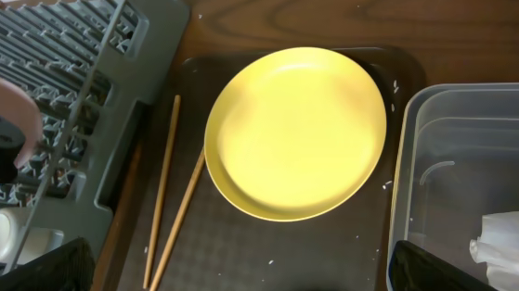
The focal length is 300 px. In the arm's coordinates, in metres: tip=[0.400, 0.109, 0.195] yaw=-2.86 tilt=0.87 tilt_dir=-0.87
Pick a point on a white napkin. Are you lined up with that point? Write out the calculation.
White napkin: at (512, 256)
Spot straight below the gripper: (337, 266)
Error right in the image ≈ 0.112 m
Error up in the image ≈ 0.007 m
Image right, in the arm's axes = (cos(yaw), sin(yaw)) = (cos(-2.86), sin(-2.86)) = (-0.961, -0.278)
Image up, in the arm's axes = (-sin(yaw), cos(yaw)) = (0.278, -0.961)
Move = error right × image right + error up × image up = 0.112 × (-0.961, -0.278) + 0.007 × (0.278, -0.961) = (-0.106, -0.038) m
Goal = tip + move = (0.400, 0.109) + (-0.106, -0.038) = (0.294, 0.071) m
Length of the move = √((-0.106)² + (-0.038)²) = 0.113 m
Lined up (within 0.02 m)? 0.113 ≥ 0.02, so no
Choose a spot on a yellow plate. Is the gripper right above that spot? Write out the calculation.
Yellow plate: at (296, 129)
Spot straight below the gripper: (337, 266)
Error right in the image ≈ -0.027 m
Error up in the image ≈ 0.135 m
Image right, in the arm's axes = (cos(yaw), sin(yaw)) = (cos(-2.86), sin(-2.86)) = (-0.961, -0.278)
Image up, in the arm's axes = (-sin(yaw), cos(yaw)) = (0.278, -0.961)
Move = error right × image right + error up × image up = -0.027 × (-0.961, -0.278) + 0.135 × (0.278, -0.961) = (0.063, -0.122) m
Goal = tip + move = (0.400, 0.109) + (0.063, -0.122) = (0.463, -0.013) m
Length of the move = √(0.063² + (-0.122)²) = 0.137 m
Lined up (within 0.02 m)? 0.137 ≥ 0.02, so no
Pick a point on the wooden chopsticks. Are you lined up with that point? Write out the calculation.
Wooden chopsticks: at (162, 191)
Spot straight below the gripper: (337, 266)
Error right in the image ≈ -0.195 m
Error up in the image ≈ 0.085 m
Image right, in the arm's axes = (cos(yaw), sin(yaw)) = (cos(-2.86), sin(-2.86)) = (-0.961, -0.278)
Image up, in the arm's axes = (-sin(yaw), cos(yaw)) = (0.278, -0.961)
Move = error right × image right + error up × image up = -0.195 × (-0.961, -0.278) + 0.085 × (0.278, -0.961) = (0.211, -0.027) m
Goal = tip + move = (0.400, 0.109) + (0.211, -0.027) = (0.611, 0.082) m
Length of the move = √(0.211² + (-0.027)²) = 0.213 m
Lined up (within 0.02 m)? 0.213 ≥ 0.02, so no
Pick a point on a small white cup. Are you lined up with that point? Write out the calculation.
Small white cup: at (4, 236)
Spot straight below the gripper: (337, 266)
Error right in the image ≈ -0.319 m
Error up in the image ≈ 0.027 m
Image right, in the arm's axes = (cos(yaw), sin(yaw)) = (cos(-2.86), sin(-2.86)) = (-0.961, -0.278)
Image up, in the arm's axes = (-sin(yaw), cos(yaw)) = (0.278, -0.961)
Move = error right × image right + error up × image up = -0.319 × (-0.961, -0.278) + 0.027 × (0.278, -0.961) = (0.314, 0.063) m
Goal = tip + move = (0.400, 0.109) + (0.314, 0.063) = (0.714, 0.172) m
Length of the move = √(0.314² + 0.063²) = 0.320 m
Lined up (within 0.02 m)? 0.320 ≥ 0.02, so no
